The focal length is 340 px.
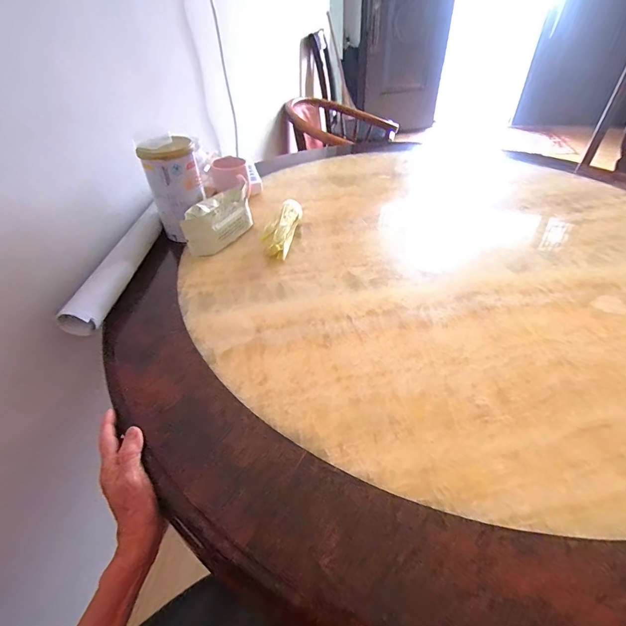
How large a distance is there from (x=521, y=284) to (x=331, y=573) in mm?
530

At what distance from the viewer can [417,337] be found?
491mm

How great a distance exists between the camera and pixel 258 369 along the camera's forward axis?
450 mm

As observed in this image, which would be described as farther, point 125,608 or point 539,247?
point 539,247

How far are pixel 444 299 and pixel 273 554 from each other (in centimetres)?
42.8

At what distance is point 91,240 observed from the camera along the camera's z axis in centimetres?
81.8

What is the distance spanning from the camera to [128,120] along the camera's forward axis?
795 mm

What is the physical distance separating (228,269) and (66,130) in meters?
0.38

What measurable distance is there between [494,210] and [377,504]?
73.5cm

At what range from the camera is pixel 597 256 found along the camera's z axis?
2.107 feet

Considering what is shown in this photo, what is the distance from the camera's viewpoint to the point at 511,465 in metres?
0.35

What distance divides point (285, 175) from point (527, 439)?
83.4 centimetres

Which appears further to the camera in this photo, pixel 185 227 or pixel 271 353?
pixel 185 227

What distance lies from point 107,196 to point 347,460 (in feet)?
2.77

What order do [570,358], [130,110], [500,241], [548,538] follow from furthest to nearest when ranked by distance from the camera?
[130,110] > [500,241] > [570,358] > [548,538]

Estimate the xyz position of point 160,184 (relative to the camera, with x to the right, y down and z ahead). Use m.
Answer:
(-0.284, -0.238, 0.626)

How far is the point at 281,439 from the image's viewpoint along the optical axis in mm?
380

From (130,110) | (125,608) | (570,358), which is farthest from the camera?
(130,110)

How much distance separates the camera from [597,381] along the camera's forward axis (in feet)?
1.40

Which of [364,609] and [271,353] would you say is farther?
[271,353]

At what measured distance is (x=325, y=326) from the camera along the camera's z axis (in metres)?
0.51

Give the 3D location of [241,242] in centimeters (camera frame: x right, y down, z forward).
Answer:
(-15.1, -14.9, 70.5)

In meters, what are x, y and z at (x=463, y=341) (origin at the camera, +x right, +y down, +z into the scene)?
(0.215, 0.040, 0.481)
